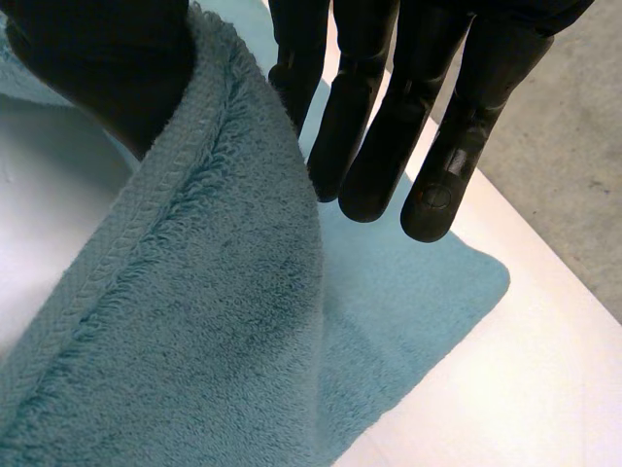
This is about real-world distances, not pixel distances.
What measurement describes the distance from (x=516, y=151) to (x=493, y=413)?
0.462 metres

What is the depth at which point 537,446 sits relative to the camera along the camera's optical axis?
282 mm

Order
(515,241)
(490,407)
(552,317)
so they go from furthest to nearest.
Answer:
(515,241) > (552,317) > (490,407)

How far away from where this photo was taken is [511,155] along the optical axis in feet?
2.001

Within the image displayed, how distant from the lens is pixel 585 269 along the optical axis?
60.1cm

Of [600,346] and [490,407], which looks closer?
[490,407]

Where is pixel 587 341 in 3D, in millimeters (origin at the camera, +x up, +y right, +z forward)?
(-136, 342, 463)

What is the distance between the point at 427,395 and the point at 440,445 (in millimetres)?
30

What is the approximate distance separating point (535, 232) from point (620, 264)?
0.402 ft

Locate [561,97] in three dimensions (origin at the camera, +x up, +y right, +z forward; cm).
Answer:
(19.3, 36.9, 55.1)

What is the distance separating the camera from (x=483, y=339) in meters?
0.326

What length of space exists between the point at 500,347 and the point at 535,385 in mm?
43

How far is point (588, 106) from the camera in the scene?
0.537 metres

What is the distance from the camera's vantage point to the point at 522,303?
41.7 centimetres

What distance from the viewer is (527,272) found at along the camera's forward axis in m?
0.489

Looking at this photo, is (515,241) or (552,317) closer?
(552,317)

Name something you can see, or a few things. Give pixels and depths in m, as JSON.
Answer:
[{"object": "table", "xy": [525, 390], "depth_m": 0.316}]

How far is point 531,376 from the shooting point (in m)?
0.335
